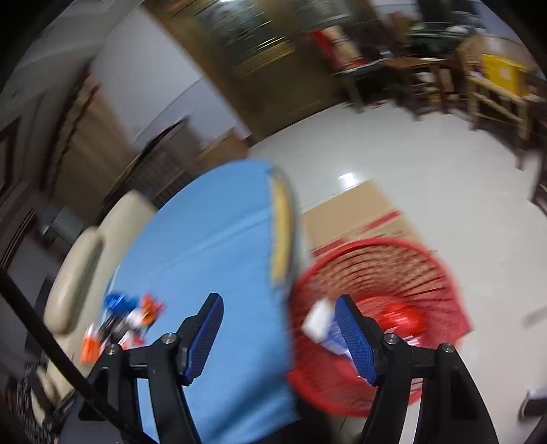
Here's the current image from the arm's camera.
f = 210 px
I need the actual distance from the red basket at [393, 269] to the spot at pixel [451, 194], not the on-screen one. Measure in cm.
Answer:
94.1 cm
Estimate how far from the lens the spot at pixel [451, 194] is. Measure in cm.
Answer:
80.1 cm
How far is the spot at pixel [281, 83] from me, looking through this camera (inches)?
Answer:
77.5 in
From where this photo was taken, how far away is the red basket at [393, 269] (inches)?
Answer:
11.5 in
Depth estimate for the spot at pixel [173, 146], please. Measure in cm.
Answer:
185.1 cm
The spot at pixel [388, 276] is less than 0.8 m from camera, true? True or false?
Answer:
true
